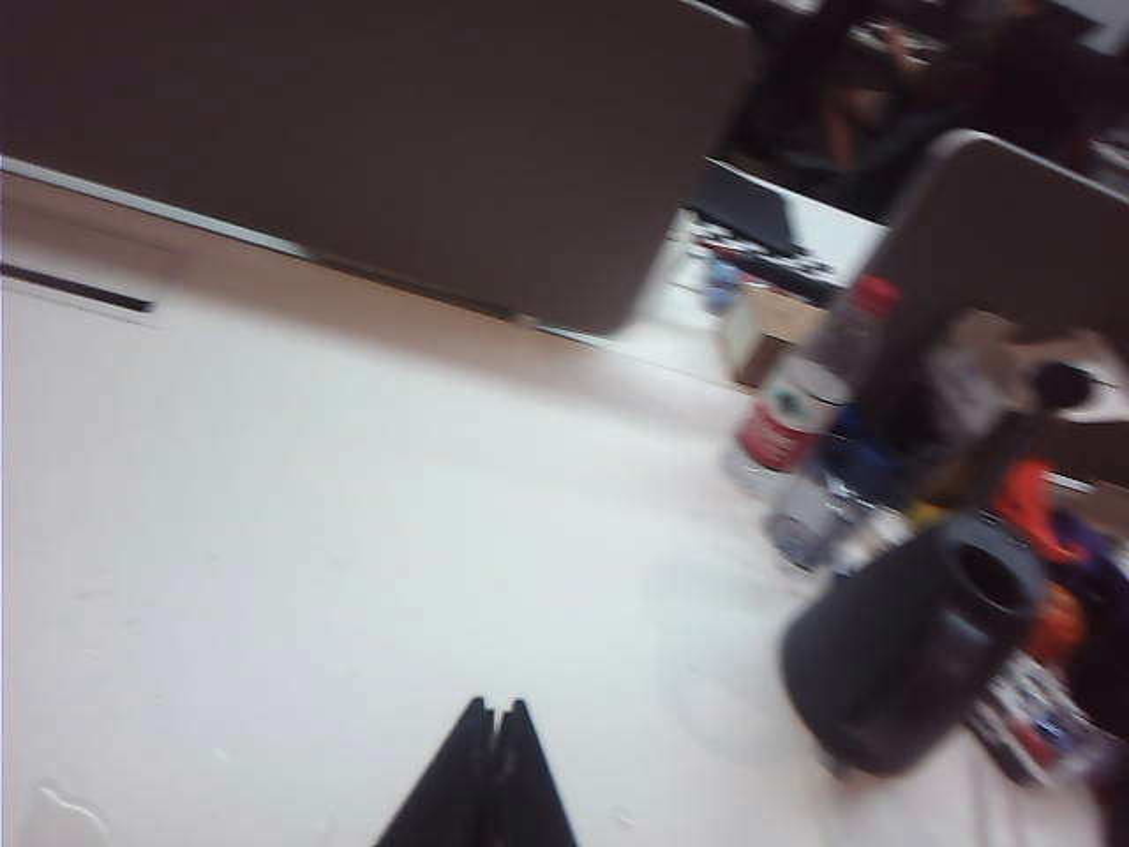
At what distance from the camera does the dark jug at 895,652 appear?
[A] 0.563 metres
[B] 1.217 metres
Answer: A
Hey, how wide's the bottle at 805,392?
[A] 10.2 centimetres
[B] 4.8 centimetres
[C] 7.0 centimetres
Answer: C
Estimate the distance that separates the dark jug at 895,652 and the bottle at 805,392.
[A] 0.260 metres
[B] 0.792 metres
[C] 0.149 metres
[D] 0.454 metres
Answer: A
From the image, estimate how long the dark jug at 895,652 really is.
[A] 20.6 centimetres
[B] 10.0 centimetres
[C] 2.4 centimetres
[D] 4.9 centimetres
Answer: A
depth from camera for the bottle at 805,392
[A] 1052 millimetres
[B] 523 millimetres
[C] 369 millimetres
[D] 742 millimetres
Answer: D
